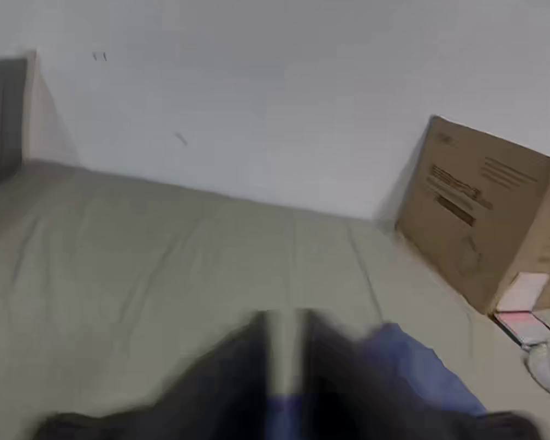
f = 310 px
(1) What is the distance between the camera and the surface at [120, 102], in millimeters? Just the number.
Solution: 894
(2) From the camera, how far is the surface at [85, 108], in millimeters? Just the number.
Solution: 878
(3) What is the distance between the camera and the surface at [514, 17], in millimeters? Just the number.
Solution: 931
(4) Say which is nearer to the lens: the surface at [111, 293] or the surface at [334, 232].
Solution: surface at [111, 293]
(5) Compute the depth of the surface at [315, 195] in camera coordinates. [millimeters] Just the number.
Solution: 1172
(6) i need the depth for the surface at [483, 53]
[millimeters] Just the number.
Solution: 1003
(7) How far apart, point to point, are the surface at [514, 17] and the surface at [483, 53], in millimeters? Just the number.
Solution: 309
(8) The surface at [85, 108] is how far from the surface at [315, 195], in millimeters? Just the number.
Solution: 892
